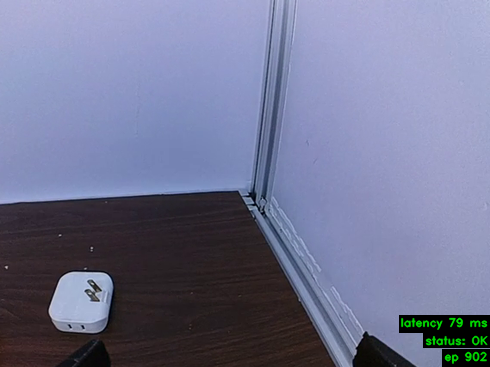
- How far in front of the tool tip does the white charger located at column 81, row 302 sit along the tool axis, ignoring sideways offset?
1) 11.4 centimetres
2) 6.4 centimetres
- 1
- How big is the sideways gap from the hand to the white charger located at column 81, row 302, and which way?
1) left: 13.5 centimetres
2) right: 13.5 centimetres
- 1
